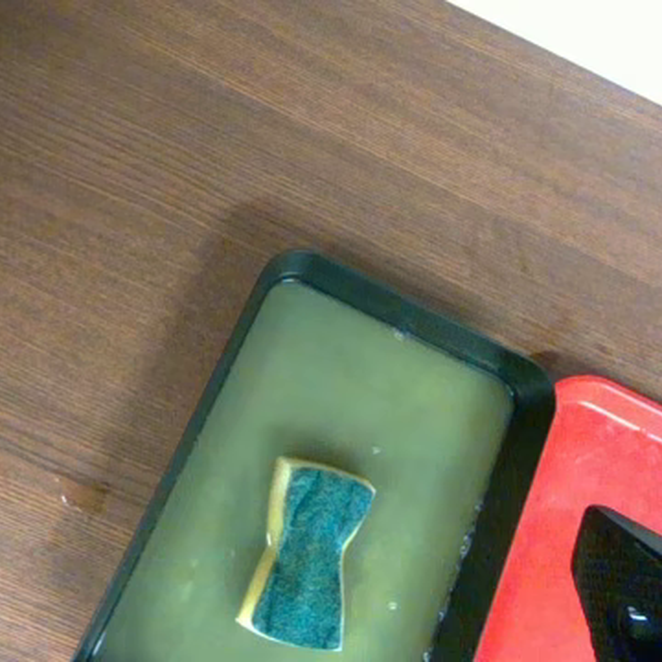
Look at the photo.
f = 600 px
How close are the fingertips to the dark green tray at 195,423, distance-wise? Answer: It's 242 mm.
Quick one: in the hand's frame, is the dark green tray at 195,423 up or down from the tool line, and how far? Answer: Move the gripper 120 mm down.
